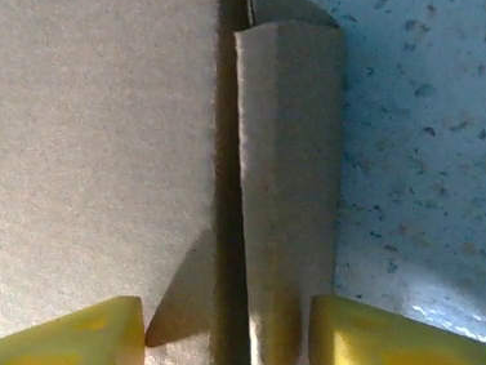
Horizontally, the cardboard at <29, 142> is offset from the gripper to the left.
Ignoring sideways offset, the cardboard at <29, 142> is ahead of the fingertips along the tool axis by 4cm.
